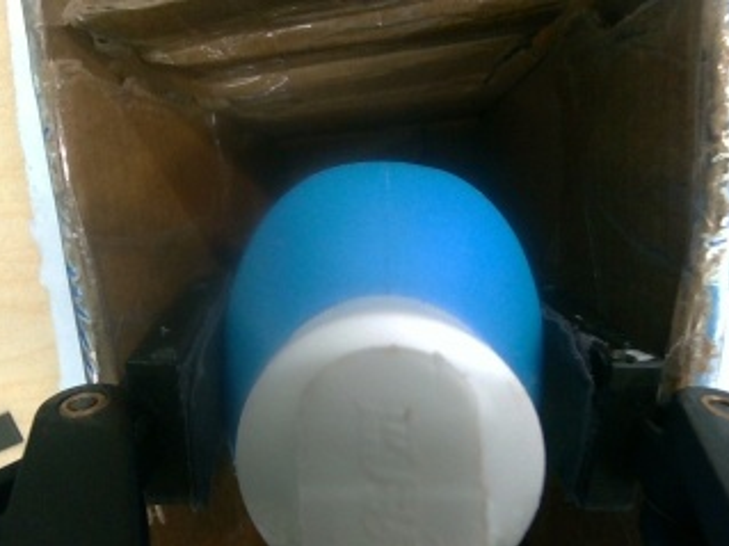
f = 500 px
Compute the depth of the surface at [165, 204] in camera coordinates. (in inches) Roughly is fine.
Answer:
4 inches.
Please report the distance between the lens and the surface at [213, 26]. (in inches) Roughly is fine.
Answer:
4 inches.
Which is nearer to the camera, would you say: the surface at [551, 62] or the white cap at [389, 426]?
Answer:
The white cap at [389, 426].
